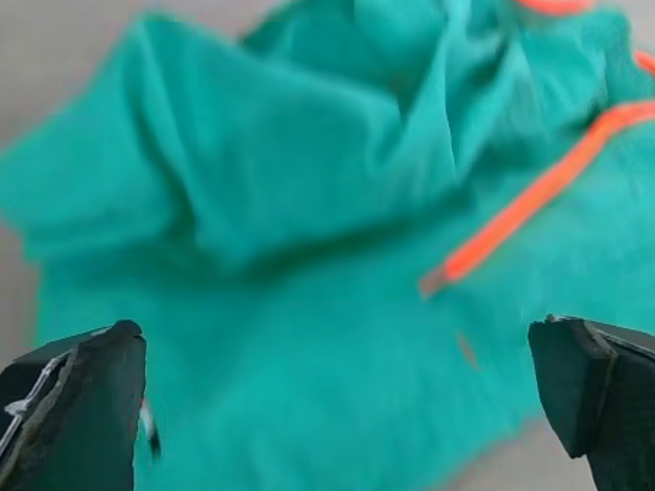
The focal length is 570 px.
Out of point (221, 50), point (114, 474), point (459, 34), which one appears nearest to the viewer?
point (114, 474)

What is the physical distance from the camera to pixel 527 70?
0.23 m

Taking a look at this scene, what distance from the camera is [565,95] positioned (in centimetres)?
25.3

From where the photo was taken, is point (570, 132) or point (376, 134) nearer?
point (376, 134)

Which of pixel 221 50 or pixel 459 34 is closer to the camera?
pixel 221 50

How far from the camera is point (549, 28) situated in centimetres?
26.7

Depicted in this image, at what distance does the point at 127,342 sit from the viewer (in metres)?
0.08

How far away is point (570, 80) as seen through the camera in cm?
25.8

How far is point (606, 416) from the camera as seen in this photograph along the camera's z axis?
0.09 meters

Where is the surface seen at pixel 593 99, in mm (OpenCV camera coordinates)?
(116, -64, 260)

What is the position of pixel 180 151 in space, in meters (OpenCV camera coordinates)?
(-0.043, -0.027, 0.164)

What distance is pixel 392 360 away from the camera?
19.1cm

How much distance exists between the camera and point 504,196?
0.23m

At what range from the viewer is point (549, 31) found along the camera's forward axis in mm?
266

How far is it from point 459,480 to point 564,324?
10.4 centimetres

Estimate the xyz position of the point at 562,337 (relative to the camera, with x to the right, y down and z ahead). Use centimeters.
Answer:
(3.8, 1.5, 9.3)

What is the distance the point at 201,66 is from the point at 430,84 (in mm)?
72

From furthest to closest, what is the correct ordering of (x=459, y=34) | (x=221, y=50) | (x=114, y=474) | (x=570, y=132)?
(x=570, y=132), (x=459, y=34), (x=221, y=50), (x=114, y=474)

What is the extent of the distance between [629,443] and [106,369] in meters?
0.07

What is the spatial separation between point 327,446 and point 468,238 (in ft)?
0.30

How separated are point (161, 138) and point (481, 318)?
0.12m

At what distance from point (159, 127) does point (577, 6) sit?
22.1 centimetres

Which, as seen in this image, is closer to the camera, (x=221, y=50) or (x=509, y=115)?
(x=221, y=50)
